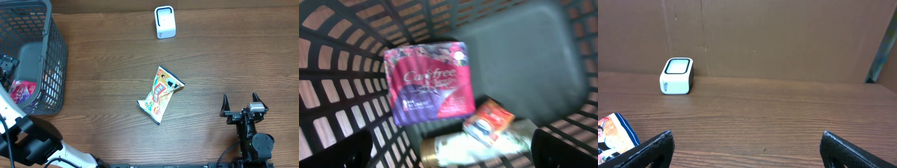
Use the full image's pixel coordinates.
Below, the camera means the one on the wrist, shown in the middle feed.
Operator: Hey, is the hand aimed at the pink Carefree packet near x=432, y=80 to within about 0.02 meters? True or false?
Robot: False
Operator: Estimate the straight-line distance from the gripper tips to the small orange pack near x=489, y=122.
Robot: Around 0.172 meters, I'd say.
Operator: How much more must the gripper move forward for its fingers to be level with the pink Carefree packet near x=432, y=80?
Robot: Around 0.137 meters forward.
